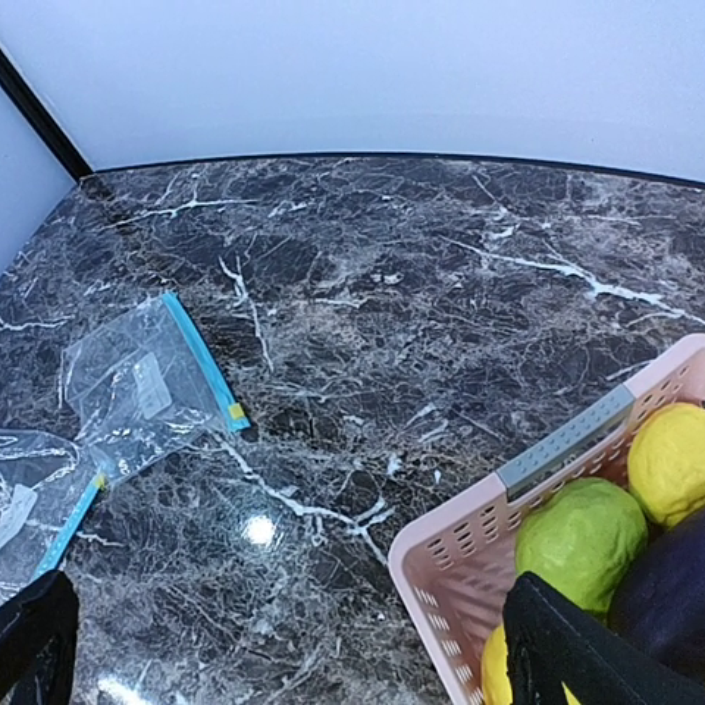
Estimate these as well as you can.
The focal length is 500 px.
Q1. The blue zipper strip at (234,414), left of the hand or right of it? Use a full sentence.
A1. Horizontally, the blue zipper strip at (234,414) is offset from the gripper to the left.

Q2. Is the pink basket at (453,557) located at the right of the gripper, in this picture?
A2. Yes

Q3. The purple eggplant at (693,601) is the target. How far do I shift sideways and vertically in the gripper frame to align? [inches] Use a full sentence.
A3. To center the purple eggplant at (693,601) on the tool axis, the gripper moves 6.3 inches to the right and 2.4 inches down.

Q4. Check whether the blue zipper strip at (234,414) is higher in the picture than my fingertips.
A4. Yes.

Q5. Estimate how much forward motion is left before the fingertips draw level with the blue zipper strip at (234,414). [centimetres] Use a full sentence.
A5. The axial distance from the jaws to the blue zipper strip at (234,414) is 26.4 centimetres.

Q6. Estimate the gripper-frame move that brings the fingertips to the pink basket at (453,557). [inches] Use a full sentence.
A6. Measured from the fingertips in the gripper frame, the pink basket at (453,557) lies 3.4 inches to the right, 4.6 inches down and 4.5 inches forward.

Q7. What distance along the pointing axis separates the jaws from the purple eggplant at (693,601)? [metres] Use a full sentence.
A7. The forward offset of the purple eggplant at (693,601) from the gripper's fingertips along the tool axis is 0.021 metres.

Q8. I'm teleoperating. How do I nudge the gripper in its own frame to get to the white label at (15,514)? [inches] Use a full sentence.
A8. The TCP reaches the white label at (15,514) after a tool-frame translation of 10.6 inches to the left, 9.3 inches down and 9.9 inches forward.

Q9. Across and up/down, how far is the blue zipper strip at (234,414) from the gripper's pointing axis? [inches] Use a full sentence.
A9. Aligning the claw with the blue zipper strip at (234,414) in the end effector's frame takes 1.8 inches to the left and 4.8 inches down.

